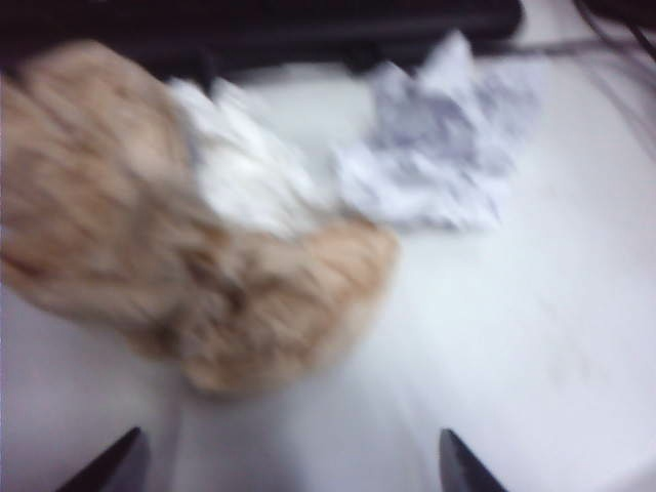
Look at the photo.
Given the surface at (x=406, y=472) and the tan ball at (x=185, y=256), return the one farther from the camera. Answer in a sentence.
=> Given the surface at (x=406, y=472) and the tan ball at (x=185, y=256), the farther one from the lens is the surface at (x=406, y=472).
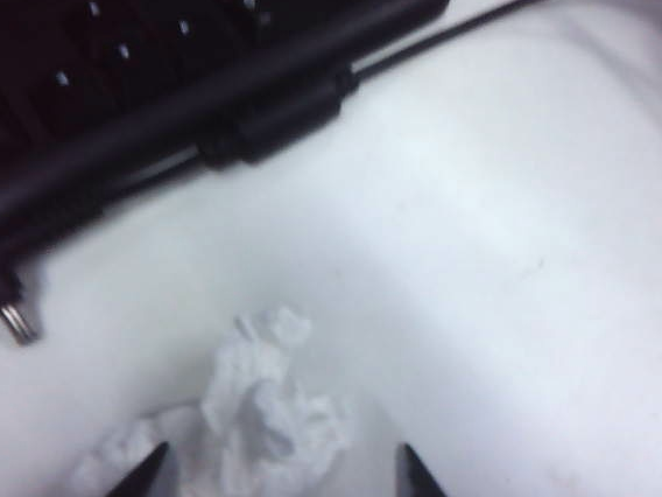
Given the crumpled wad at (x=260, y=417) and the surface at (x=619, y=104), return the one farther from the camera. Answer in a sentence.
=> Given the crumpled wad at (x=260, y=417) and the surface at (x=619, y=104), the farther one from the lens is the surface at (x=619, y=104).
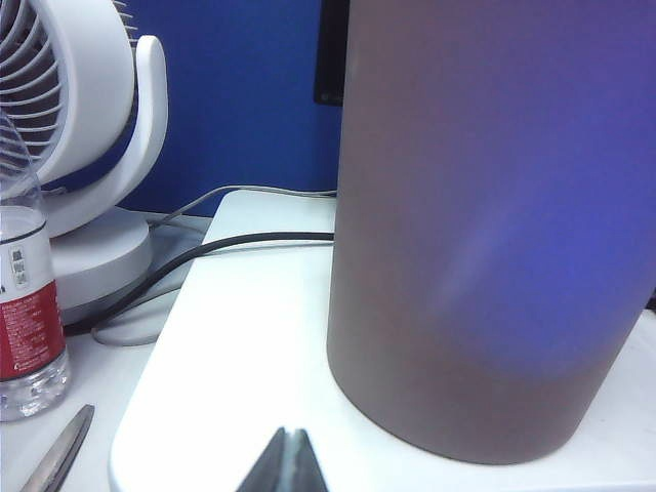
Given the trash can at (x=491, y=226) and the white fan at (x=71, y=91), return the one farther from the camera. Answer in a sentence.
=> Given the trash can at (x=491, y=226) and the white fan at (x=71, y=91), the farther one from the lens is the white fan.
